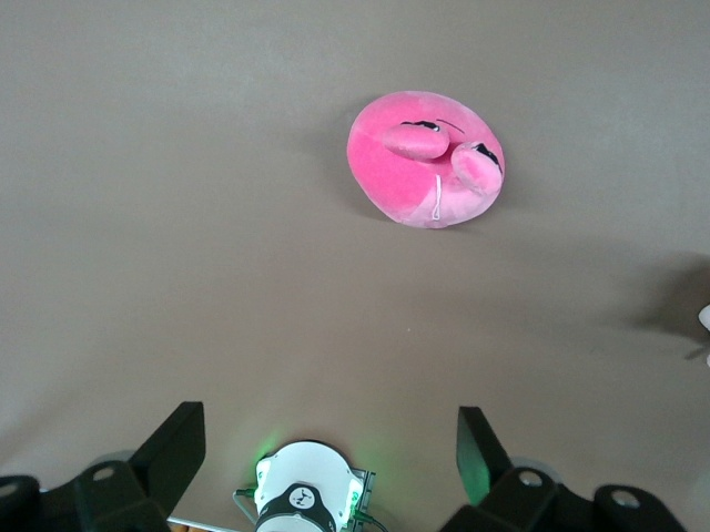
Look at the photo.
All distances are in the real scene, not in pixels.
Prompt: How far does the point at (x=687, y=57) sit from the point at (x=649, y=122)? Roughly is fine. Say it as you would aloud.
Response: Seventy-seven millimetres.

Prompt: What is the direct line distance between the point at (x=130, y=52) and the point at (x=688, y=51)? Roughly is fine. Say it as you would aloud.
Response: Six hundred ninety-one millimetres.

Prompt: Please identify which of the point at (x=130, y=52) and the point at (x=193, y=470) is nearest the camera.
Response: The point at (x=193, y=470).

